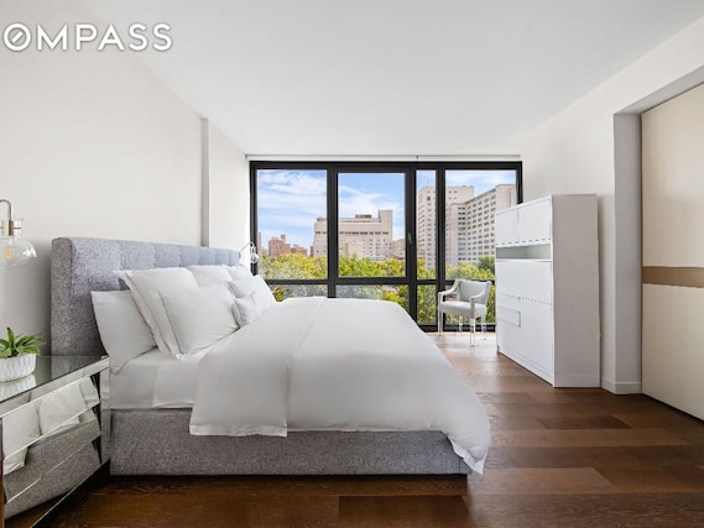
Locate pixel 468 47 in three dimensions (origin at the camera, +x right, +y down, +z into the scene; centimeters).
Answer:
(80, -148, 277)

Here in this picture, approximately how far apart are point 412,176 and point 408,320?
3.37 meters

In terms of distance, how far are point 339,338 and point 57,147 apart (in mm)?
1829

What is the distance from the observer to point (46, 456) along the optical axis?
1522mm

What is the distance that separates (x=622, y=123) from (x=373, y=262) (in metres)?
3.39

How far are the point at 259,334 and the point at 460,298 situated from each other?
3793 millimetres

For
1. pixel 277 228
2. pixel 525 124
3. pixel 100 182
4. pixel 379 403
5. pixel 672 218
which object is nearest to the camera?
pixel 379 403

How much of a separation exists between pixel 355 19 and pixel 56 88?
1.71m

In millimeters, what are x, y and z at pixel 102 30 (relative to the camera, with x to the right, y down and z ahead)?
(-1507, -1409, 2402)

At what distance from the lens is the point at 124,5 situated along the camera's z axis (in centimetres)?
224

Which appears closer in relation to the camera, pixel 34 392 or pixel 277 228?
pixel 34 392

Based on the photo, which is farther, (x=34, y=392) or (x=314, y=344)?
(x=314, y=344)

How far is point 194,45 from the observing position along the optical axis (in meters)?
2.67

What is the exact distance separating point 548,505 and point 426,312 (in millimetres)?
4082

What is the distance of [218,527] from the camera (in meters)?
1.67

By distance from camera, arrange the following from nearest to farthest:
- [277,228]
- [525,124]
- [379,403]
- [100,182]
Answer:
[379,403] → [100,182] → [525,124] → [277,228]

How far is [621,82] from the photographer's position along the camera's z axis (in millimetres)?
3227

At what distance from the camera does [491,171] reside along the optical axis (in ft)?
19.5

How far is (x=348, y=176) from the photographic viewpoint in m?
5.88

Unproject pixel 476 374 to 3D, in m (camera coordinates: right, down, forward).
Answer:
(1.19, 1.05, 3.86)

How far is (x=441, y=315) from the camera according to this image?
5843 millimetres

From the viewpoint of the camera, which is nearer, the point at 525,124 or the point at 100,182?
the point at 100,182

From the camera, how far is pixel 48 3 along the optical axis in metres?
2.05
